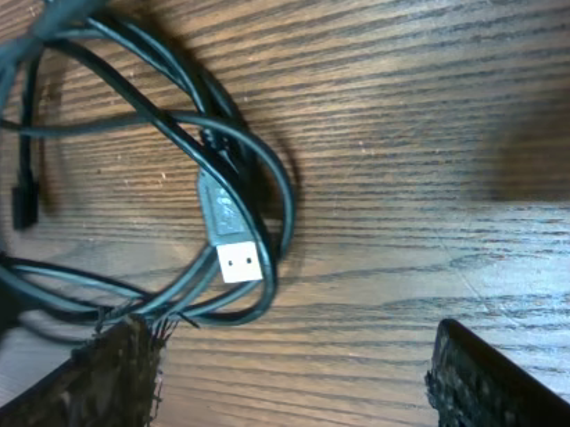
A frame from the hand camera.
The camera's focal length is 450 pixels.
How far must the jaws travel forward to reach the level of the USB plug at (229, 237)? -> The gripper's remaining advance to be level with the USB plug at (229, 237) is 0.051 metres.
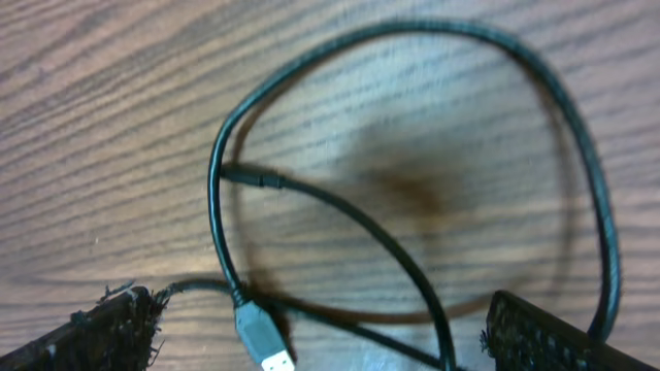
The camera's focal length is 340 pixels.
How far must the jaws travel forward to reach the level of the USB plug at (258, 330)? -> The gripper's remaining advance to be level with the USB plug at (258, 330) is 0.032 metres.
